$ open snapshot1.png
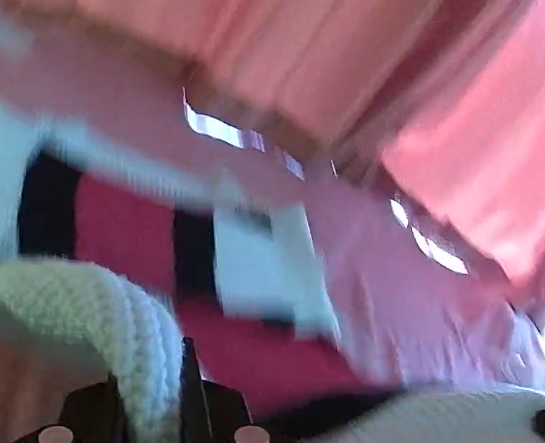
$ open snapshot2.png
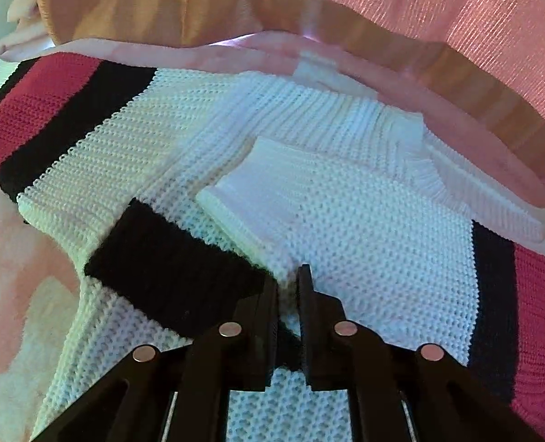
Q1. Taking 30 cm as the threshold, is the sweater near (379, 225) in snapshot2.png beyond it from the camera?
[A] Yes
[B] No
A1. [B]

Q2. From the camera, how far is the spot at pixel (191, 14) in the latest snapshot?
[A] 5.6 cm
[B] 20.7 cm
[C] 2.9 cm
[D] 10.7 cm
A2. [B]

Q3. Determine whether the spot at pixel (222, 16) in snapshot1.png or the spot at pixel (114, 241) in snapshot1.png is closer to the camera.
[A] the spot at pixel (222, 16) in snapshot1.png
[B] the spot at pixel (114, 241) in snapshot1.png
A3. [B]

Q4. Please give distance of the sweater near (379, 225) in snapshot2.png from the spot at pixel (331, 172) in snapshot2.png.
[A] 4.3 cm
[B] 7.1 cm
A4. [A]

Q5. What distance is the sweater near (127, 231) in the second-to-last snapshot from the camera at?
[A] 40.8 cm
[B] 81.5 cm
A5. [A]

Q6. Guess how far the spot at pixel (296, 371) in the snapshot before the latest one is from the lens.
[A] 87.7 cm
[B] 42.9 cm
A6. [B]

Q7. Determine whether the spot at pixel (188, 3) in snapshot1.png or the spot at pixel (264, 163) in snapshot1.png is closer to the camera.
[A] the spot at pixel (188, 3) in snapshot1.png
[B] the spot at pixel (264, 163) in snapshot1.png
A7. [A]

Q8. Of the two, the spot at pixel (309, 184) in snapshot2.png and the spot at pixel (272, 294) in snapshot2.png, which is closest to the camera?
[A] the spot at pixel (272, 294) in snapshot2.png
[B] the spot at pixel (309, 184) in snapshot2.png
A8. [A]

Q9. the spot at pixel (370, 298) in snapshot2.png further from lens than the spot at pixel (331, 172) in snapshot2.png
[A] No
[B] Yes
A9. [A]

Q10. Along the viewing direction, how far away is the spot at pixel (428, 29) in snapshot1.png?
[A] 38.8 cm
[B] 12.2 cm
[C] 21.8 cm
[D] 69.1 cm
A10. [D]

